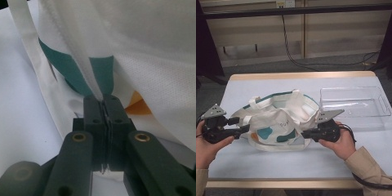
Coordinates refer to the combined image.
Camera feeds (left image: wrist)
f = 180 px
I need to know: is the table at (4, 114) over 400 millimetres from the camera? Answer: No.
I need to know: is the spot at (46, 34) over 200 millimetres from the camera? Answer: No.
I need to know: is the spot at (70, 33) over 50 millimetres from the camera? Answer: Yes.
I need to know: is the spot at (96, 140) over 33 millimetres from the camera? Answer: Yes.
